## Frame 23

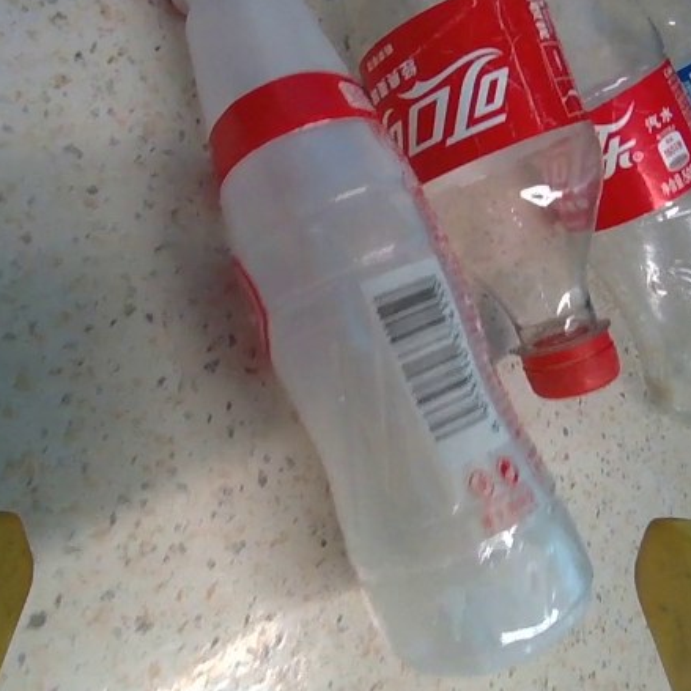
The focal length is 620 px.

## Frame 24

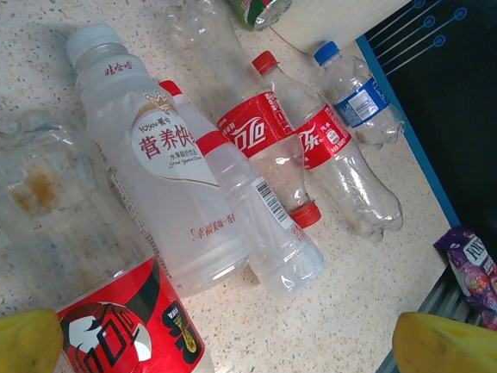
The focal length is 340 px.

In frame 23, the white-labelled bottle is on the right.
